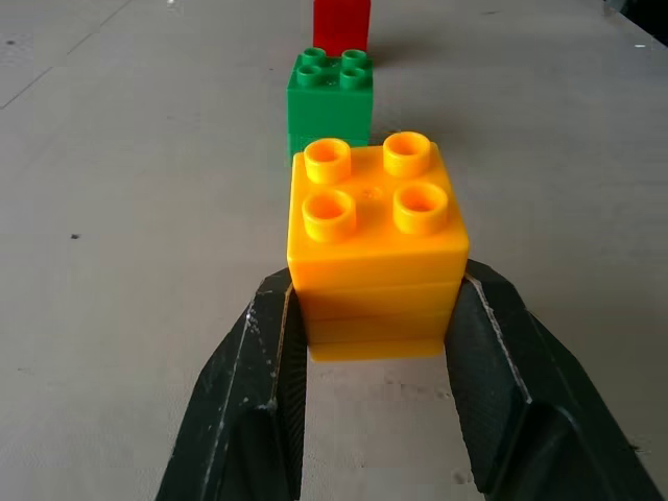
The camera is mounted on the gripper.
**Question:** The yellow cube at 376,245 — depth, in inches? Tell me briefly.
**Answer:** Relative to the camera, the yellow cube at 376,245 sits at a depth of 2.9 inches.

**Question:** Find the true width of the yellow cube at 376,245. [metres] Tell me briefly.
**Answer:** Width-wise, the yellow cube at 376,245 comes in at 0.032 metres.

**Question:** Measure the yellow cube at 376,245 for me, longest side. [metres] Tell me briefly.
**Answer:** In real life, the yellow cube at 376,245 is about 0.047 metres long.

